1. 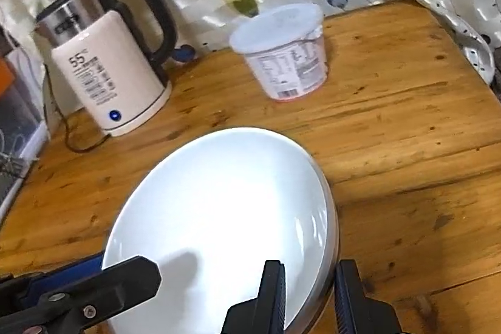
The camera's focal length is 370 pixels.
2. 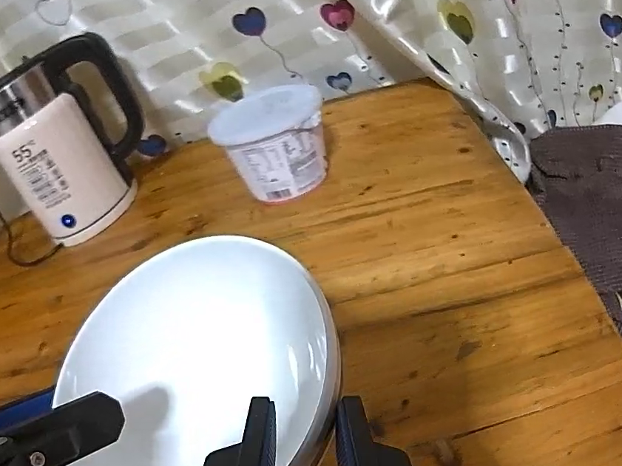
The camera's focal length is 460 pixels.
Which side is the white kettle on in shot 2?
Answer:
left
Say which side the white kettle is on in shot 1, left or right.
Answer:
left
